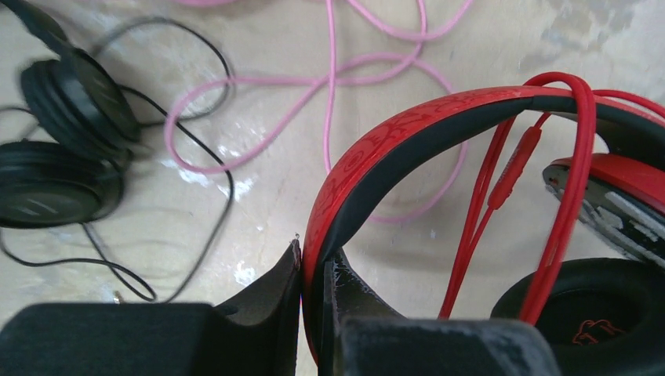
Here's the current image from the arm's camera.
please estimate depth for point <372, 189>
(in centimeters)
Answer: 10.9cm
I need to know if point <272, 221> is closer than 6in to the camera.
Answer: No
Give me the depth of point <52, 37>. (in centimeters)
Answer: 20.2cm
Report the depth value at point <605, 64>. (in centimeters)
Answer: 25.4cm
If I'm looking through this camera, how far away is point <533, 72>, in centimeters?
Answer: 25.3cm
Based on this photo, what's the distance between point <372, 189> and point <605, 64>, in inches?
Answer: 10.2in
